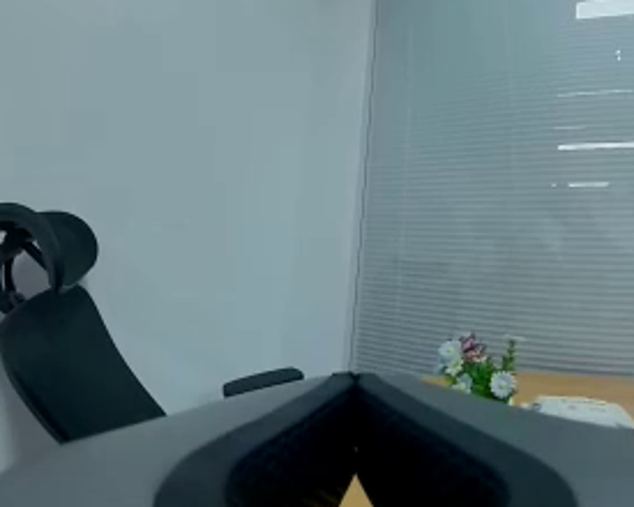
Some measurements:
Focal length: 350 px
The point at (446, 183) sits 1060 mm from the camera.
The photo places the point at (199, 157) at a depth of 971 mm.
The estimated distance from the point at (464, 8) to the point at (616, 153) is 747 mm.
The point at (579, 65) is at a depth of 807 mm.
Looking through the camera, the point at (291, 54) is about 1221 mm away.
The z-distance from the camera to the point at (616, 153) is 761 mm.
